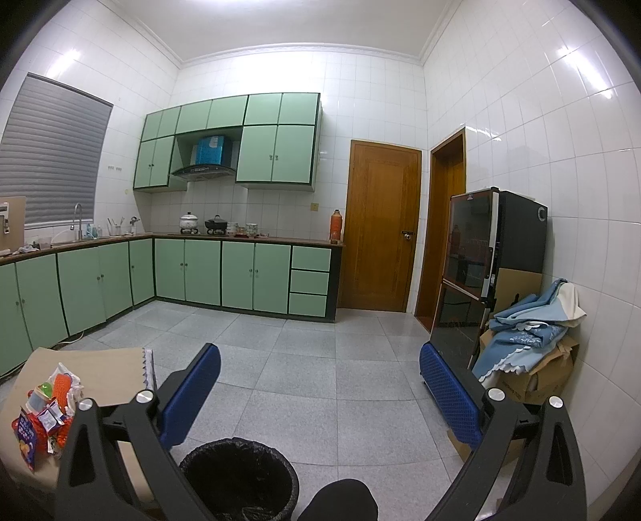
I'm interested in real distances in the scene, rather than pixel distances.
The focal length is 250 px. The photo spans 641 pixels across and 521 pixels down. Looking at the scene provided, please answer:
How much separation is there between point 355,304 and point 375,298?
265 mm

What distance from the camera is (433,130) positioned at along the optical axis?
2.424m

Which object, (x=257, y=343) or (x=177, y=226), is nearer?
(x=257, y=343)

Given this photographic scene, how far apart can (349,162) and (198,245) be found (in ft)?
6.487

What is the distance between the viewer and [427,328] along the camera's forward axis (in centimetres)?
247.1

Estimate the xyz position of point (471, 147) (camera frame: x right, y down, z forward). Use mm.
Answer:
(1319, -1095, 1650)

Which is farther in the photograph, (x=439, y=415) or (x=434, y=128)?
(x=434, y=128)

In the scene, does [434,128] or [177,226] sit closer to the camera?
[434,128]

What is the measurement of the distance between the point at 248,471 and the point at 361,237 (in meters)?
2.622

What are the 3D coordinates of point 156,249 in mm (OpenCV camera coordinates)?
(-1920, -273, 2394)

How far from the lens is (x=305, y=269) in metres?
2.381

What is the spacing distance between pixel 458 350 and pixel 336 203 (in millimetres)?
2172

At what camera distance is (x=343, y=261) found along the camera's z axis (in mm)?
2913

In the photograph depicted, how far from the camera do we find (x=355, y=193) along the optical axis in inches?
109.70

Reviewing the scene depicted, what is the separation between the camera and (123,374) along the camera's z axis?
0.516 metres

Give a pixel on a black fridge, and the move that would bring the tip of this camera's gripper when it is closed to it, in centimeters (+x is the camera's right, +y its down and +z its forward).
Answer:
[488,273], offset (71.1, -3.6, 74.2)

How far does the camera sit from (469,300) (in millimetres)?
1038

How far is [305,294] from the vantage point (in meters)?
2.426
